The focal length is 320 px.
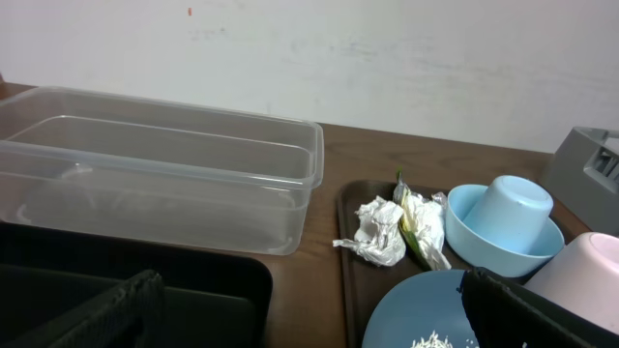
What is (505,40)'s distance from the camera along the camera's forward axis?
537 millimetres

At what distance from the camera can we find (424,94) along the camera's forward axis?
0.590 metres

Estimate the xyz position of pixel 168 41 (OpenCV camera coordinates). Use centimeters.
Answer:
(-24.9, -23.2, 54.2)

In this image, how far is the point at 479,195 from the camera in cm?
38.2

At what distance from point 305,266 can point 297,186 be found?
0.096 metres

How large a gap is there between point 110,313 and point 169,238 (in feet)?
0.831

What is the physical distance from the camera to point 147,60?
560 millimetres

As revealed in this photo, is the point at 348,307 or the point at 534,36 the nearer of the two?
the point at 348,307

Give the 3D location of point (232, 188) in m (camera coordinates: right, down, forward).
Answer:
(-0.067, 0.012, 0.264)

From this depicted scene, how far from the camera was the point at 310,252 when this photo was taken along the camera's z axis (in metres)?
0.327

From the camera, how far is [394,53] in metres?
0.551

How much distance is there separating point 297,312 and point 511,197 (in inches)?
9.03

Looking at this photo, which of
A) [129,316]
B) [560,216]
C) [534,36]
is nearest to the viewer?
[129,316]

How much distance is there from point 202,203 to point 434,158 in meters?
0.425

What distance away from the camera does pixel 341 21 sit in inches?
20.67

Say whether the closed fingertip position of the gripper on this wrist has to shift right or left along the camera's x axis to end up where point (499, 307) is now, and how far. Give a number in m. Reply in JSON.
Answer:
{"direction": "right", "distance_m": 0.048}

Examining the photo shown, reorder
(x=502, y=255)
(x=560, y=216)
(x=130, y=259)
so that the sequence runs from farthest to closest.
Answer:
1. (x=560, y=216)
2. (x=502, y=255)
3. (x=130, y=259)

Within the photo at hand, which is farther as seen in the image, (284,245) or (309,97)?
(309,97)

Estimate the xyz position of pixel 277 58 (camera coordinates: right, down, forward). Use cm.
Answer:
(-6.2, -20.7, 55.8)

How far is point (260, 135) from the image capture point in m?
0.374

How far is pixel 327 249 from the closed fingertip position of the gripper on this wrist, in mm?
243

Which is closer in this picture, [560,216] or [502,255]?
[502,255]

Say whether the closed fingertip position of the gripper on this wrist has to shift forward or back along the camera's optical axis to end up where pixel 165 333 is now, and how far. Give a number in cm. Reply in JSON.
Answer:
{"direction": "forward", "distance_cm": 13.8}

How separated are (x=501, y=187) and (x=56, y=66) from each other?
735mm

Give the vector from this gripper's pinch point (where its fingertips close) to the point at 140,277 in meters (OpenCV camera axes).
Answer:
(-0.046, -0.006, -0.011)

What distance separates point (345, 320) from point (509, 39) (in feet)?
1.790

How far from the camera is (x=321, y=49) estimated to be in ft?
1.802
